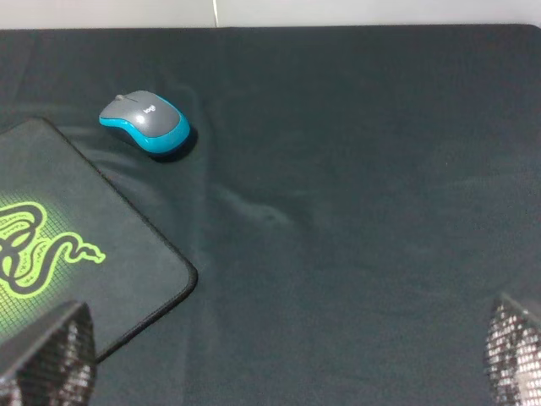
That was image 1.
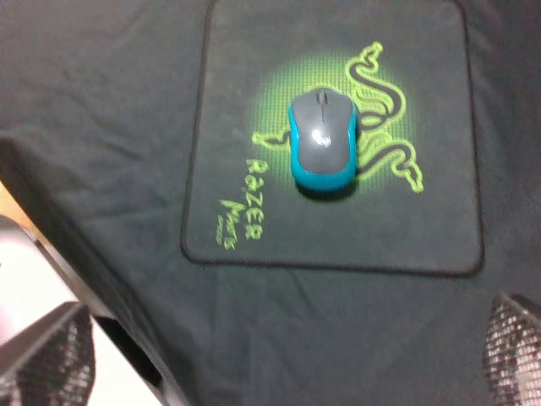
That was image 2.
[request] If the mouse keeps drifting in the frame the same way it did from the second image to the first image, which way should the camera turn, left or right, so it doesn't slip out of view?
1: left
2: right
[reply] 1
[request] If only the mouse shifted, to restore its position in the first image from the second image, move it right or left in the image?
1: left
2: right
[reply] 1
